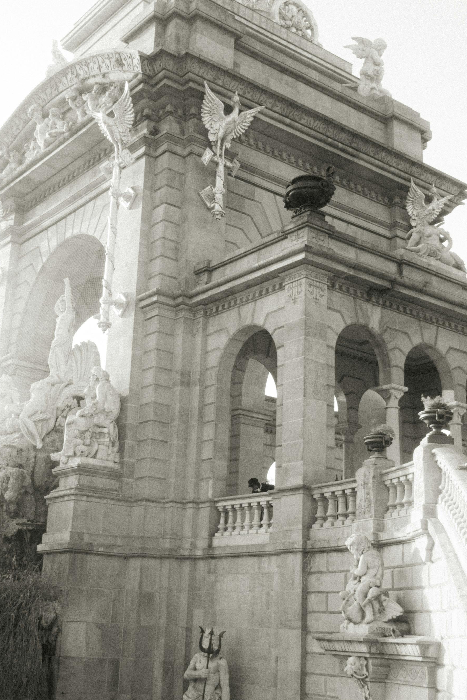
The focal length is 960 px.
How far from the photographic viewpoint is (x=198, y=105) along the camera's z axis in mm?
22471

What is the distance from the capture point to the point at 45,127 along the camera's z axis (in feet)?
83.2

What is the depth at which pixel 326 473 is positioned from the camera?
17.4 meters

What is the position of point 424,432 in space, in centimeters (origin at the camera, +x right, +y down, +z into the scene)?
(478, 205, 2423)

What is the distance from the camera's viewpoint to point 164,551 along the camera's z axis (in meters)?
19.2

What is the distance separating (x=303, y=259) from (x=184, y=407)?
428 centimetres

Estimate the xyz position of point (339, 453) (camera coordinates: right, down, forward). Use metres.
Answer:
(2.89, 2.81, 26.32)

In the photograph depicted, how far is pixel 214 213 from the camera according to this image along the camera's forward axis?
71.9 feet

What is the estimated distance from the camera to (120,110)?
22.4 meters

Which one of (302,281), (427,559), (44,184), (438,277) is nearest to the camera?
(427,559)

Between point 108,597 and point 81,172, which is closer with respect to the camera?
point 108,597

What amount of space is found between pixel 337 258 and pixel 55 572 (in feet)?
26.9

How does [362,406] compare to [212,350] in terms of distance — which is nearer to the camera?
[212,350]

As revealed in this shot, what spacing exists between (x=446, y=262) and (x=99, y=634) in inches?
481

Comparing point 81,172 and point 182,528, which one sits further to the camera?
point 81,172

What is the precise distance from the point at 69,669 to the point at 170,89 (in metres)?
12.9

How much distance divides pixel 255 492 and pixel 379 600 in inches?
288

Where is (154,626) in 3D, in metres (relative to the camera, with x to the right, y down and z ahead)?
(-1.54, 5.41, 18.84)

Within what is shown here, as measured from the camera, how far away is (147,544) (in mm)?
19233

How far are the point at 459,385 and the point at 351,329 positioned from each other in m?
2.79

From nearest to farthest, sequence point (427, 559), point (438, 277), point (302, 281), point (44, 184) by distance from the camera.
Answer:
point (427, 559), point (302, 281), point (438, 277), point (44, 184)

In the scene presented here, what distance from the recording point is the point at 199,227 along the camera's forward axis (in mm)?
21773

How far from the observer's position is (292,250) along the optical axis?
726 inches
